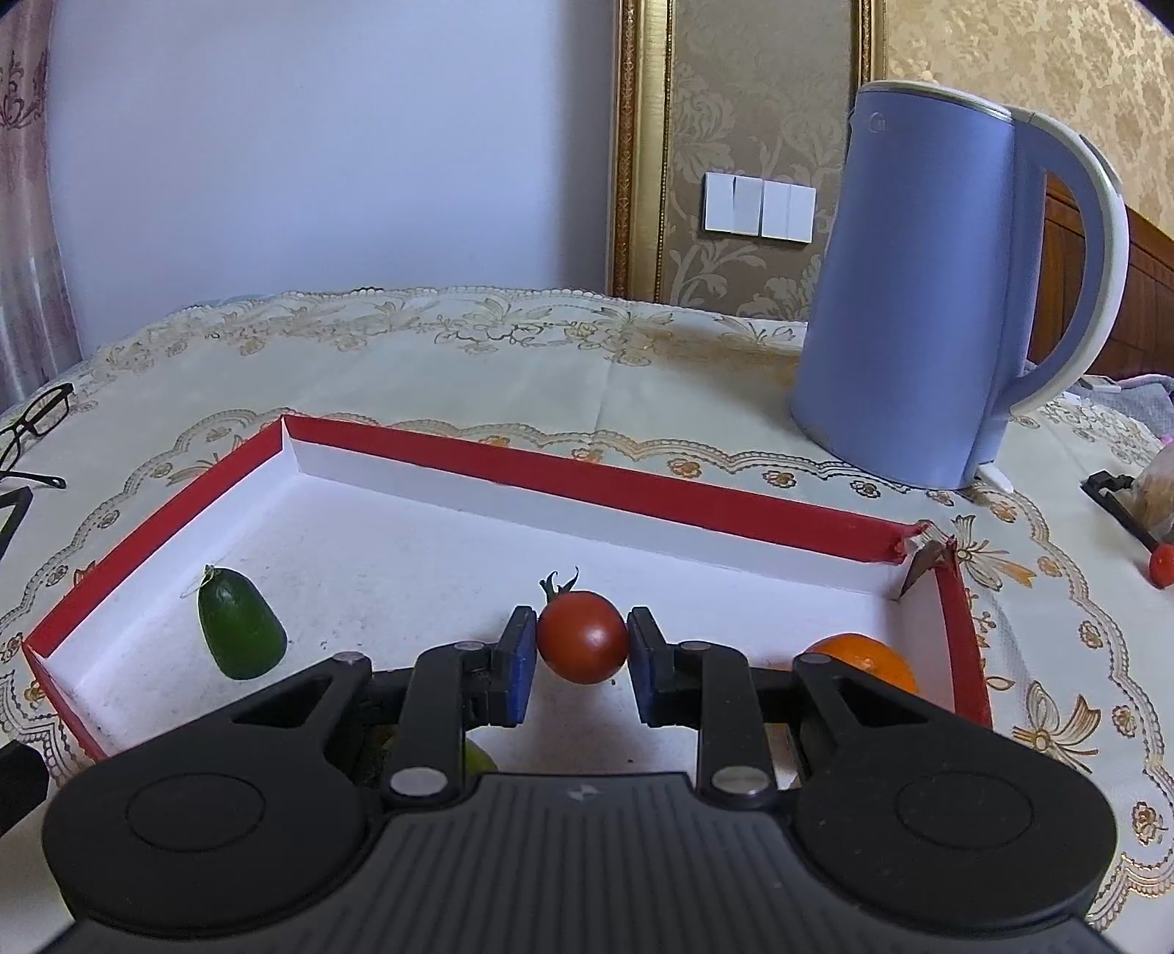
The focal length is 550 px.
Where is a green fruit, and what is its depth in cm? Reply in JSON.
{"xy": [246, 641], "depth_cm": 15.8}
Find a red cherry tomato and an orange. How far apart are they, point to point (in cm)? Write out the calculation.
Red cherry tomato: pixel (580, 627), depth ≈ 13.0 cm
Orange: pixel (853, 643), depth ≈ 14.7 cm
Offset in the image plane ≈ 8.3 cm
Depth offset = 14.7 - 13.0 = 1.7 cm
Total distance = √(offset in the image plane² + depth offset²) = √(8.3² + 1.7²) = 8.5 cm
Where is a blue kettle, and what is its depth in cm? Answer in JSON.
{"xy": [910, 382], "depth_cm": 25.5}
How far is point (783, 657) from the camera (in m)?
0.181
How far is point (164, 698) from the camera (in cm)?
15.0
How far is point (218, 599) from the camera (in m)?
0.153
